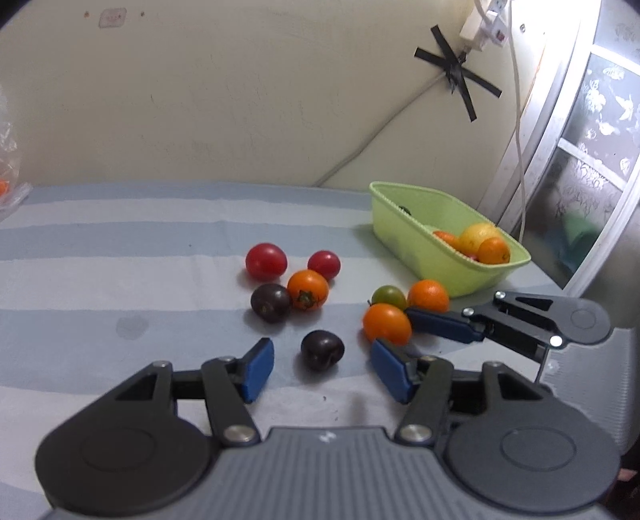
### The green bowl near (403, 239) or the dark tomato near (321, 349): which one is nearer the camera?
The dark tomato

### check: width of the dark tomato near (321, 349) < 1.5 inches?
Yes

